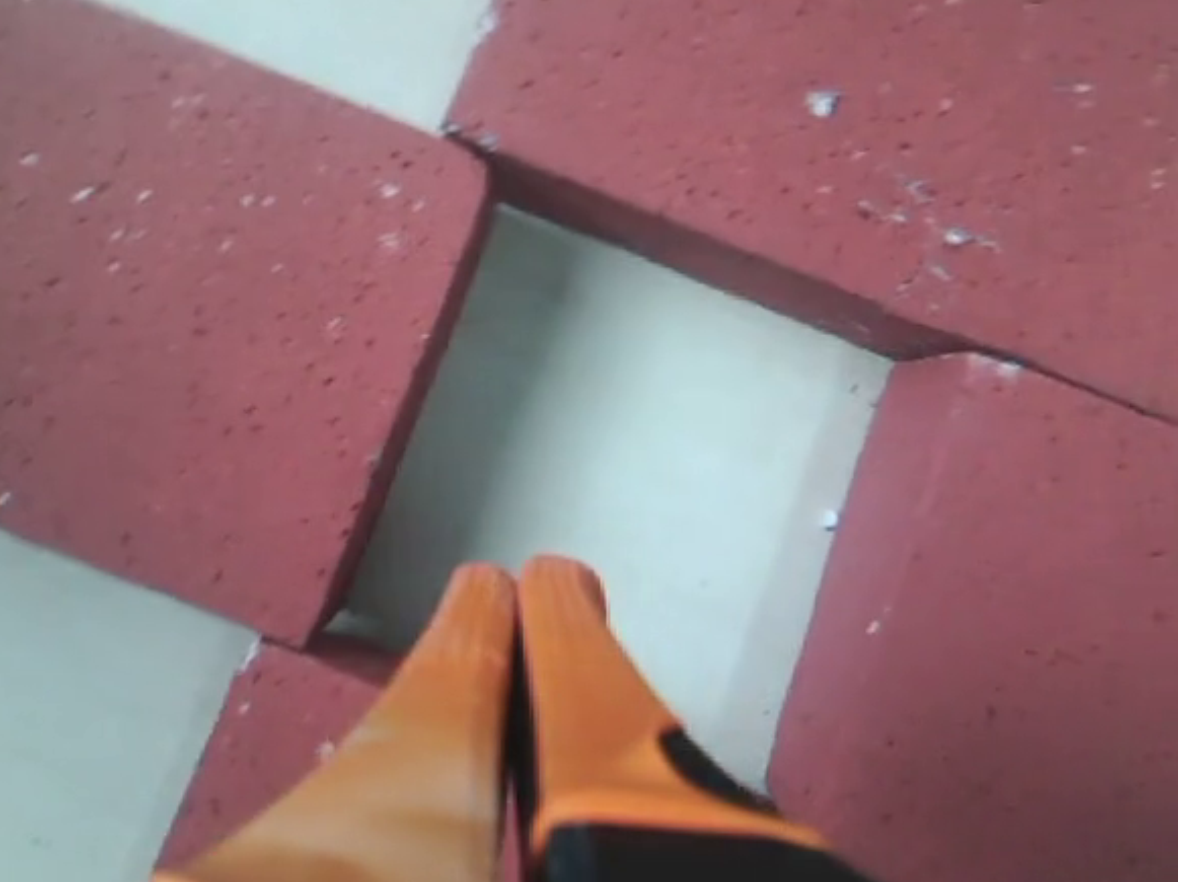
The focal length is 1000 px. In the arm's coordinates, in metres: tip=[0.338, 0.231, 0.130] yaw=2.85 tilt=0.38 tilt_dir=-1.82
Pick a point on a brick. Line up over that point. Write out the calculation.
Brick: at (978, 739)
Going straight down, the gripper lands at: (522, 502)
Error right in the image ≈ 0.100 m
Error up in the image ≈ -0.043 m
Image right, in the arm's axes = (cos(yaw), sin(yaw)) = (cos(2.85), sin(2.85)) = (-0.958, 0.287)
Image up, in the arm's axes = (-sin(yaw), cos(yaw)) = (-0.287, -0.958)
Move = error right * image right + error up * image up = 0.100 * (-0.958, 0.287) + (-0.043) * (-0.287, -0.958) = (-0.083, 0.070) m
Target = tip + move = (0.338, 0.231) + (-0.083, 0.070) = (0.255, 0.301) m
Distance to move = sqrt((-0.083)^2 + 0.070^2) = 0.109 m
Lined up to begin with (within 0.02 m)? 0.109 >= 0.02, so no
